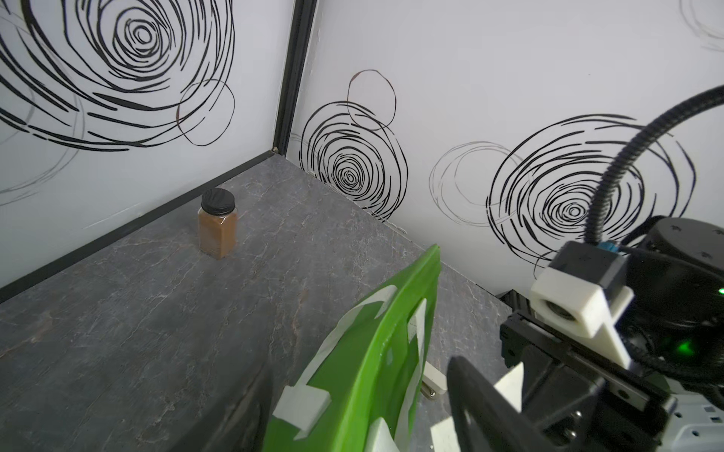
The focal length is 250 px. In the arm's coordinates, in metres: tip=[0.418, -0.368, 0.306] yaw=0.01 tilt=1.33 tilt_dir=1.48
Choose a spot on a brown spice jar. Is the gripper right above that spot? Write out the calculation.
Brown spice jar: at (217, 212)
Where the gripper would land: below the picture
Offset right in the picture ≈ -0.143 m
Offset up in the picture ≈ 0.246 m
Picture right, in the arm's axes = (cos(yaw), sin(yaw)) = (cos(0.01), sin(0.01)) = (1.000, 0.010)
Picture up, in the arm's axes = (-sin(yaw), cos(yaw)) = (-0.010, 1.000)
Move = offset right × picture right + offset up × picture up = -0.143 × (1.000, 0.010) + 0.246 × (-0.010, 1.000) = (-0.145, 0.245) m
Target = tip + move = (0.418, -0.368) + (-0.145, 0.245) = (0.273, -0.123) m
Length of the move = √((-0.145)² + 0.245²) = 0.285 m
Lined up (within 0.02 m)? 0.285 ≥ 0.02, so no
